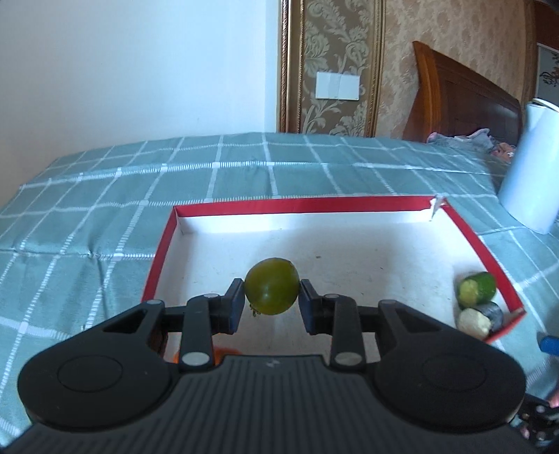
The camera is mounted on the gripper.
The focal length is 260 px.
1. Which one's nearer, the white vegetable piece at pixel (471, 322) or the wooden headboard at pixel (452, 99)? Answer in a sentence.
Of the wooden headboard at pixel (452, 99) and the white vegetable piece at pixel (471, 322), the one nearer the lens is the white vegetable piece.
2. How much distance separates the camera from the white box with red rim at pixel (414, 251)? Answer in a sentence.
The depth at the white box with red rim at pixel (414, 251) is 25.3 cm.
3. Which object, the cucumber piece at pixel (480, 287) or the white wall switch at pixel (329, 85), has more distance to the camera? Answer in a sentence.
In this photo, of the cucumber piece at pixel (480, 287) and the white wall switch at pixel (329, 85), the more distant one is the white wall switch.
